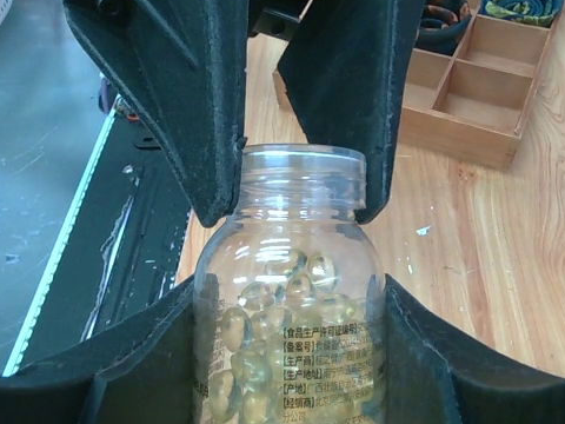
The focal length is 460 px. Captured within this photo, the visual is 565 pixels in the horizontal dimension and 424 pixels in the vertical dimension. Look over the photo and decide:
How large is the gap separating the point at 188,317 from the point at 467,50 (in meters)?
0.52

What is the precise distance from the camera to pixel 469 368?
7.2cm

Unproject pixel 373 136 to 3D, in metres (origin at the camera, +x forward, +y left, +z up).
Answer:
(0.130, -0.026, 0.022)

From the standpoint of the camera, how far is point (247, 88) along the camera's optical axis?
56.1 cm

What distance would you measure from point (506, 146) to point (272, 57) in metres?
0.31

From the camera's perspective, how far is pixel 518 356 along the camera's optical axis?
33.9 cm

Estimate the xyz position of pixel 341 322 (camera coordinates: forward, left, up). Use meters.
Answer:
(0.098, -0.013, -0.024)

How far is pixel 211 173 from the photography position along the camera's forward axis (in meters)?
0.10

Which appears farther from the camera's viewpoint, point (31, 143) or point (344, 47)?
point (31, 143)

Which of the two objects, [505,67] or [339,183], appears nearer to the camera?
[339,183]

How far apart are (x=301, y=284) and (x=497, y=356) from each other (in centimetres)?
4.1

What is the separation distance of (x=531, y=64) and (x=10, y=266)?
23.24 inches

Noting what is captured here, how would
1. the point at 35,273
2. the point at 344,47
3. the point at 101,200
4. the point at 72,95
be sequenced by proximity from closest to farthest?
the point at 344,47 < the point at 35,273 < the point at 101,200 < the point at 72,95

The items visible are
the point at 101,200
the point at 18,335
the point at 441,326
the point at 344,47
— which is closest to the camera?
the point at 441,326

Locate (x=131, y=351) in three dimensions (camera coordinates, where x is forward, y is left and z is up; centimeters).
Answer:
(8.5, 2.8, -2.6)

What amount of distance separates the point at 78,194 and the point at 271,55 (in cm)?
28.7

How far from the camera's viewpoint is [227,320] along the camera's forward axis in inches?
3.97

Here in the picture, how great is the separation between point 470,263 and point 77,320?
1.140 ft

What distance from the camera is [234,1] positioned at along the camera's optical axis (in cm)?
9.8

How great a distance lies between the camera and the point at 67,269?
1.444 ft

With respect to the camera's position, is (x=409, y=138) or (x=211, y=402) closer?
(x=211, y=402)

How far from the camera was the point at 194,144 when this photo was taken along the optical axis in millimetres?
109

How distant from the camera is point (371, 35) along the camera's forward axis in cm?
13.2
